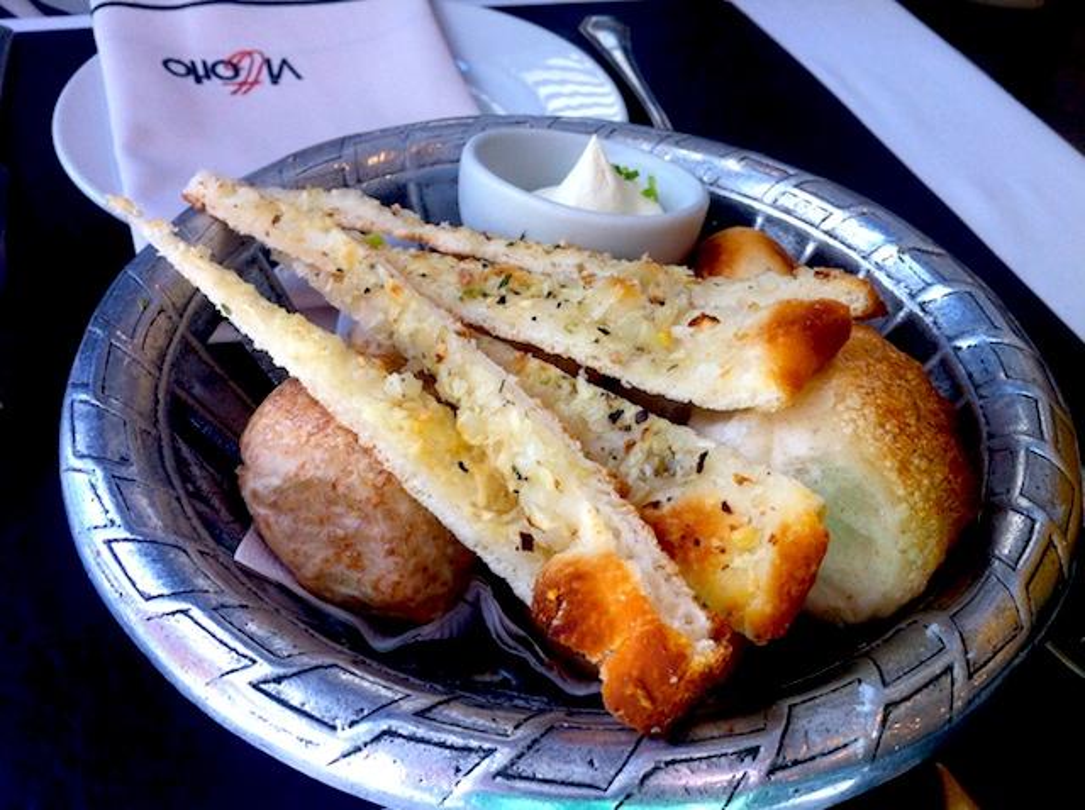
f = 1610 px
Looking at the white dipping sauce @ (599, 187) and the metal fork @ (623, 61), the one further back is the metal fork.
